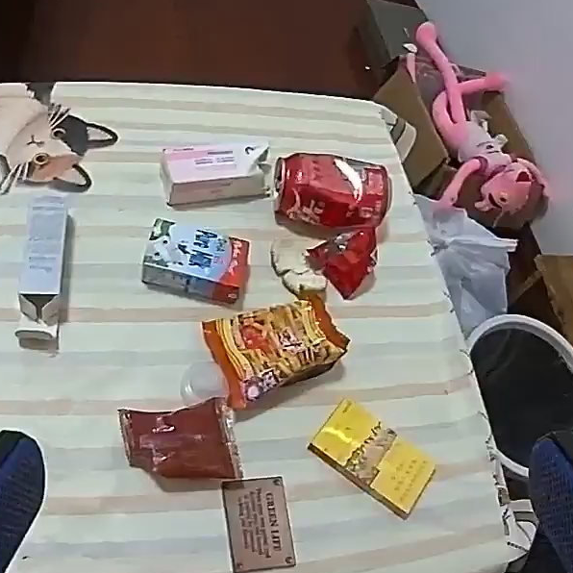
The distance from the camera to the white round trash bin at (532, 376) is 87 cm.
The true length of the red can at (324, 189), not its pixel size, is 11 cm.
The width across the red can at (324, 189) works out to 7 cm.
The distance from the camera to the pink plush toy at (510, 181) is 103 cm.
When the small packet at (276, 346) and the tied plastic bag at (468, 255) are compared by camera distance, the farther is the tied plastic bag.
